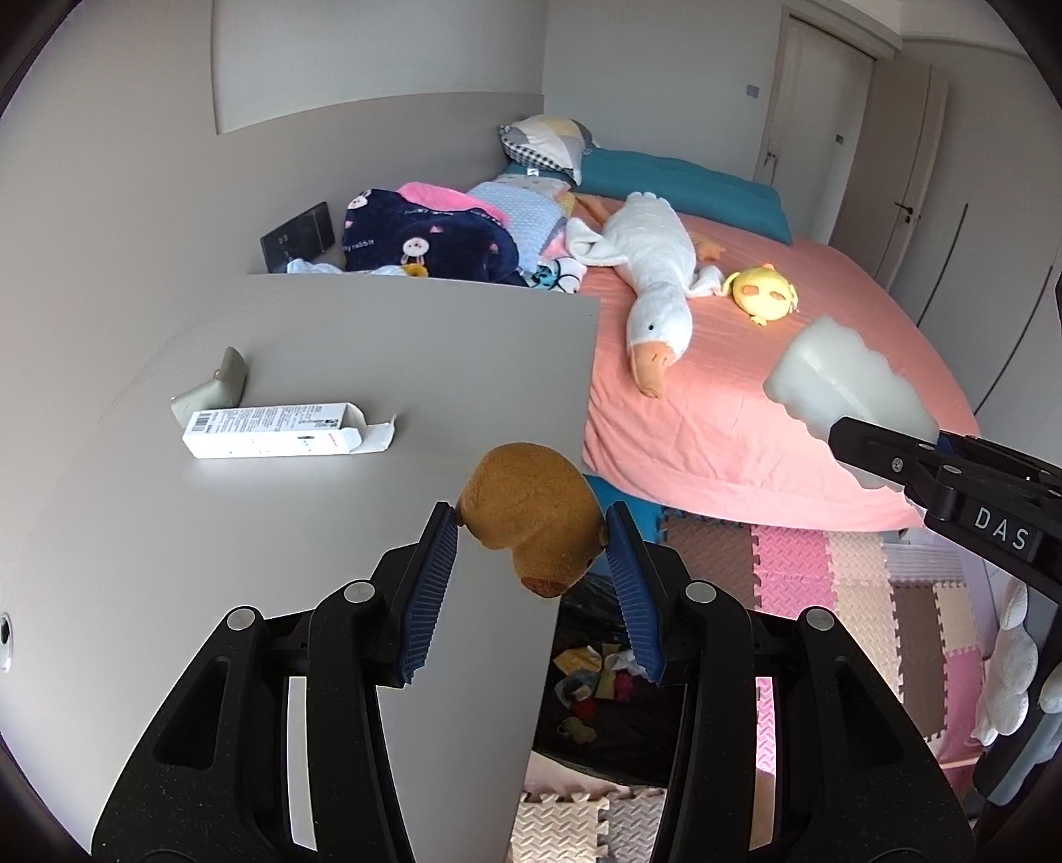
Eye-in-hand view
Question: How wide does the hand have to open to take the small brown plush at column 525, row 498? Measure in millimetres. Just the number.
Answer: 30

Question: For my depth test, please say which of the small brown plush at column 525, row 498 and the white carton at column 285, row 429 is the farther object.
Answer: white carton

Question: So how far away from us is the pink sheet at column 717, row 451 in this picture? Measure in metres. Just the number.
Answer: 0.883

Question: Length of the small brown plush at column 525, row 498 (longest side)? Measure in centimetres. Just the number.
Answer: 4.3

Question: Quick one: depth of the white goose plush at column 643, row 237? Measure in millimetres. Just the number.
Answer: 969

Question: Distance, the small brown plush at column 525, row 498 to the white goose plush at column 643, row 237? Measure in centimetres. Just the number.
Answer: 104.0

